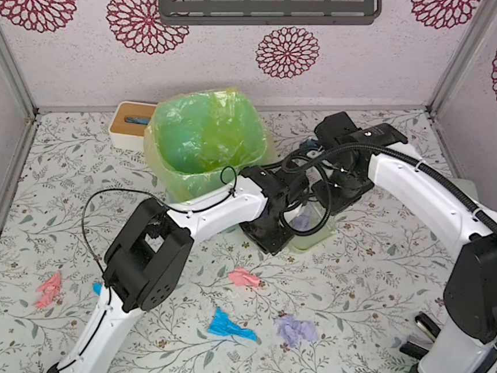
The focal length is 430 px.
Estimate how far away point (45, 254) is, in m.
0.957
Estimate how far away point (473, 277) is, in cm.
47.1
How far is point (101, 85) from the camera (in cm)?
120.6
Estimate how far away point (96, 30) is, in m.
1.075
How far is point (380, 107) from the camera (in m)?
1.271
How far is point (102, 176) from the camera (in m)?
1.090
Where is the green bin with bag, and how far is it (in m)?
(198, 143), 0.983 m
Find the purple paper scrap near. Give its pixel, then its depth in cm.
(293, 329), 83.7 cm
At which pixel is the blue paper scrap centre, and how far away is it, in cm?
(220, 323), 86.1 cm
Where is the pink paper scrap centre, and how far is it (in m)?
(240, 276), 0.906 m
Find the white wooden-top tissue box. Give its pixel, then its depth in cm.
(128, 122), 115.3 cm
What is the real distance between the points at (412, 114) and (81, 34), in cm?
93.7
